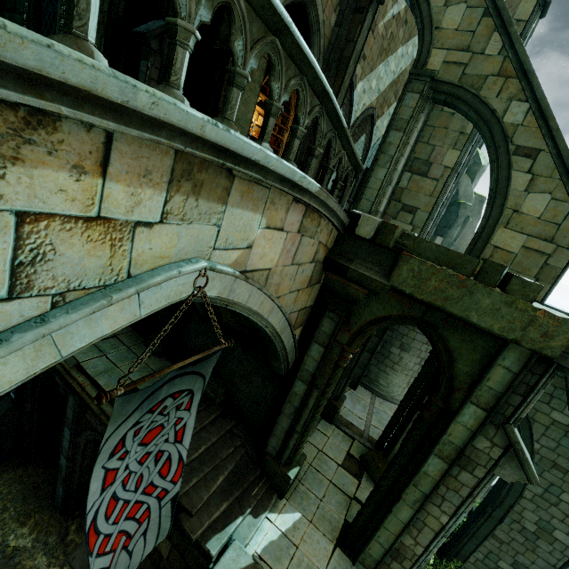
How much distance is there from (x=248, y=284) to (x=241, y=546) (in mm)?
6738

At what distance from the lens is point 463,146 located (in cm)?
1190

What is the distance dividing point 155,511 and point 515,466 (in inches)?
266

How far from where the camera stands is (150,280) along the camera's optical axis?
2621 mm

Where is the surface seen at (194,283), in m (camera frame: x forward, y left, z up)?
(3.09, 0.98, 0.01)

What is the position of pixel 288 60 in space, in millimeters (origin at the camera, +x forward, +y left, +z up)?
(3309, -47, 2600)

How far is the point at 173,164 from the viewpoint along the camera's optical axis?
2.46 m

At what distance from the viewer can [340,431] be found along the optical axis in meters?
11.6

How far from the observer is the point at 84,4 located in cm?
171

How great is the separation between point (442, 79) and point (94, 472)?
12.1 meters

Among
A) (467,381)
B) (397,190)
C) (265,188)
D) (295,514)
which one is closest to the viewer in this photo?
(265,188)

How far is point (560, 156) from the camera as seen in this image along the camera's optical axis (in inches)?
294

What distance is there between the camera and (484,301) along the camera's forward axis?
527 centimetres

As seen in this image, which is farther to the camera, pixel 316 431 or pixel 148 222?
pixel 316 431

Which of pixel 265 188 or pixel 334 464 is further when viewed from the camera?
pixel 334 464

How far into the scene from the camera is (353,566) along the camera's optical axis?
7379 millimetres

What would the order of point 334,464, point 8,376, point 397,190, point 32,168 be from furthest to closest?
point 397,190 → point 334,464 → point 8,376 → point 32,168

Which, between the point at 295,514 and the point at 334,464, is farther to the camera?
the point at 334,464

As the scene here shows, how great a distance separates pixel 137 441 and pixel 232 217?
3.19 metres

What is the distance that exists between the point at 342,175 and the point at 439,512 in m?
7.62

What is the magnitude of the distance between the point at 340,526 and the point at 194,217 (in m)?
9.61

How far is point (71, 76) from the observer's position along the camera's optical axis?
5.00 feet

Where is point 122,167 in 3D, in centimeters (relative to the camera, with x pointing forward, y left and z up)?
(213, 121, 87)
